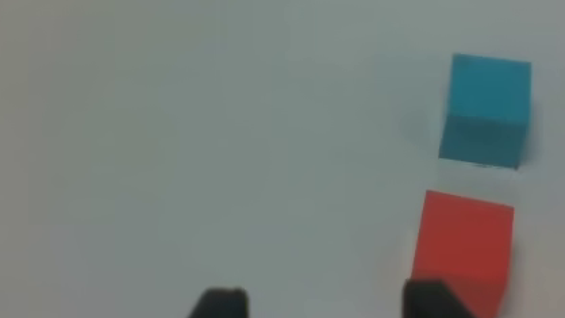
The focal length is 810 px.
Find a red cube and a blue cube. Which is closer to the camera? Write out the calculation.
Red cube: at (464, 251), depth ≈ 35.2 cm
Blue cube: at (487, 107), depth ≈ 40.3 cm
Comparison: 35.2 < 40.3
Answer: red cube
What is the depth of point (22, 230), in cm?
40.6
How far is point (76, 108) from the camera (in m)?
0.454
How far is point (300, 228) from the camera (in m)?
0.404
